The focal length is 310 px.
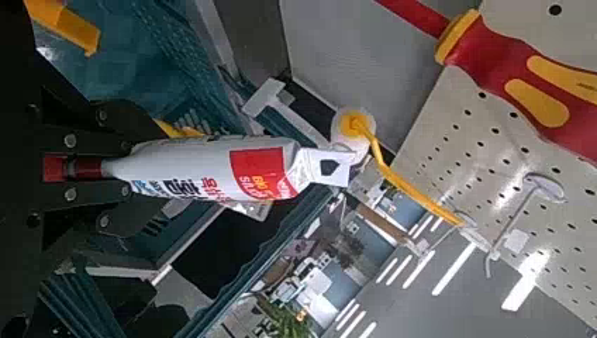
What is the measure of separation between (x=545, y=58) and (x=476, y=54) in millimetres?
25

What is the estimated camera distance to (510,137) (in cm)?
26.9

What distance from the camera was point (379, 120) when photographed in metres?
0.47

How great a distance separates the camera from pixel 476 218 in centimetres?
42.8

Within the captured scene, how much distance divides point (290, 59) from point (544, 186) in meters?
0.42

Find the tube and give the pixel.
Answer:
[204, 175]

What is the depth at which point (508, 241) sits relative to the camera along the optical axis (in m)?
0.41

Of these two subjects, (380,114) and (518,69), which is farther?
(380,114)

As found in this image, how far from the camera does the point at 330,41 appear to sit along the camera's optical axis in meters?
0.41

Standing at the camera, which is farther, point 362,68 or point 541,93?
point 362,68

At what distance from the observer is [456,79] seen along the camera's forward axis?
0.870ft

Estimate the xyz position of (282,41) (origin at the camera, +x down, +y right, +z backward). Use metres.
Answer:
(-0.221, -0.031, -0.513)

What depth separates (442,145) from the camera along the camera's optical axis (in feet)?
1.16

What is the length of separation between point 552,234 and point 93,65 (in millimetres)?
511

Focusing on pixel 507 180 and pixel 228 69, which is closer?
pixel 228 69

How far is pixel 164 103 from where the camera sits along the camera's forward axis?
1.286 feet

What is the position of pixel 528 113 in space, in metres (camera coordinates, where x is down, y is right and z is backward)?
(-0.025, 0.097, -0.129)

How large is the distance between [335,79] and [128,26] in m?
0.29
